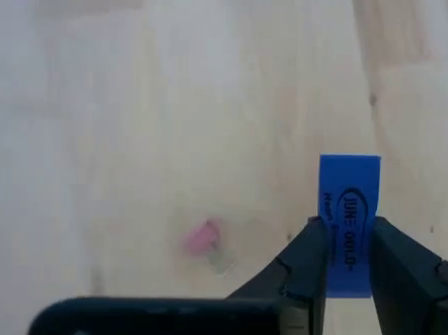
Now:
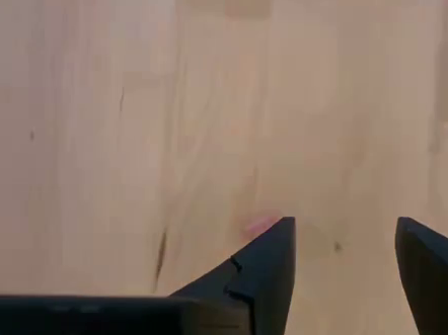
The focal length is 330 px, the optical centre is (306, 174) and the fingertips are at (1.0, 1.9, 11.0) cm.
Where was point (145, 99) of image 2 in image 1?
[25, 124]
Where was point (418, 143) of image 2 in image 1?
[354, 99]
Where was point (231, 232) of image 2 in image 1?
[171, 248]
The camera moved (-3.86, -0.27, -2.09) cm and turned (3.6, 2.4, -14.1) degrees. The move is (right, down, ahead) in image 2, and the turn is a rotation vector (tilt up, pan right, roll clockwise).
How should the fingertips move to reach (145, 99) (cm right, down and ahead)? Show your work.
Same point in image 1: (25, 124)
Lens distortion: small
Corrected for the turn = (25, 124) rotated by (-3.6, -2.4, 14.1) degrees = (24, 74)
Parallax in x = 24 − 145 = -121 px
Pixels from centre = 24 − 306 = -282 px
Depth = (focal length × move right − pixels from centre × move ahead) ÷ parallax = (330 × (-3.86) − (-282) × (-2.09)) ÷ (-121) = (-1273.8 − 589.38) ÷ (-121) = -1863.18 ÷ (-121) = 15.4 cm
Right of the camera = (x − centre x) × depth ÷ focal length = (145 − 306) × 15.4 ÷ 330 = -7.5 cm
Down from the camera = (y − centre y) × depth ÷ focal length = (99 − 174) × 15.4 ÷ 330 = -3.5 cm
From the fingertips = (right, down, depth) − fingertips = (-7.5, -3.5, 15.4) − (1.0, 1.9, 11.0) = (-8.5, -5.4, 4.4) cm
Between the fingers? no
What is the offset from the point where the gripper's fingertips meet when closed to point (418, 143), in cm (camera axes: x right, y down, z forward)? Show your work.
Same point in image 1: (354, 99)
Lens distortion: small
Corrected for the turn = (354, 99) rotated by (-3.6, -2.4, 14.1) degrees = (354, 133)
Parallax in x = 354 − 418 = -64 px
Pixels from centre = 354 − 306 = 48 px
Depth = (focal length × move right − pixels from centre × move ahead) ÷ parallax = (330 × (-3.86) − 48 × (-2.09)) ÷ (-64) = (-1273.8 − (-100.32)) ÷ (-64) = -1173.48 ÷ (-64) = 18.3 cm
Right of the camera = (x − centre x) × depth ÷ focal length = (418 − 306) × 18.3 ÷ 330 = 6.2 cm
Down from the camera = (y − centre y) × depth ÷ focal length = (143 − 174) × 18.3 ÷ 330 = -1.7 cm
From the fingertips = (right, down, depth) − fingertips = (6.2, -1.7, 18.3) − (1.0, 1.9, 11.0) = (5.2, -3.6, 7.3) cm
Between the fingers? no
